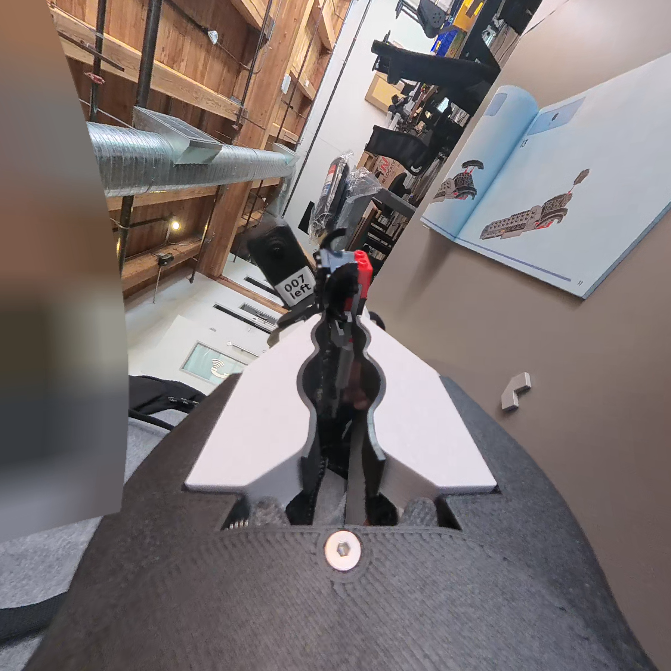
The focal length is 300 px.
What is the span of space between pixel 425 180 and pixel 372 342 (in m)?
4.71

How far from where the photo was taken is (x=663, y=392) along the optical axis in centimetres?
9.6

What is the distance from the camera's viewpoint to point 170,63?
3619 mm

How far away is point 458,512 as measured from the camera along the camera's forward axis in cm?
5.8

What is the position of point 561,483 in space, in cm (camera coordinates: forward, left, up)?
(11.2, -8.7, -5.7)

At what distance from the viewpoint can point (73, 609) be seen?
46mm

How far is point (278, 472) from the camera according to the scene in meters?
0.07

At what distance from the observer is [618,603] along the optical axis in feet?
0.27

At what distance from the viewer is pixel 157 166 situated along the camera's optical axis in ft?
8.68

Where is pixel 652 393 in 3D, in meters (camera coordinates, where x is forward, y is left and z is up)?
(0.098, -0.108, -0.020)

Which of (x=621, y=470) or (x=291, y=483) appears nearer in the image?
(x=291, y=483)

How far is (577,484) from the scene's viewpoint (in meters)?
0.11

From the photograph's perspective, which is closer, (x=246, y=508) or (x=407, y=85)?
(x=246, y=508)

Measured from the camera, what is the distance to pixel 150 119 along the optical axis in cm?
265.9

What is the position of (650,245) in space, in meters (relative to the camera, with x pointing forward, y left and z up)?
(0.123, -0.132, 0.037)

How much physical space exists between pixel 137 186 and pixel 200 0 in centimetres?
277.2

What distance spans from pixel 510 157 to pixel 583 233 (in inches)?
6.68

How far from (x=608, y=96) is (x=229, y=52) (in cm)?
603.4

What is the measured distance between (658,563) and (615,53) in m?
0.30

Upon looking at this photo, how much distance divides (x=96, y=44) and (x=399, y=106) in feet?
8.80

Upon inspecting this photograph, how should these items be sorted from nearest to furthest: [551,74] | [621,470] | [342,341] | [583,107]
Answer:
[621,470] → [342,341] → [583,107] → [551,74]

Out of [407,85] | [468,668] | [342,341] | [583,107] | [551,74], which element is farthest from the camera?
[407,85]

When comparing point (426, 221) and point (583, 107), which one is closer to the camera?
point (583, 107)
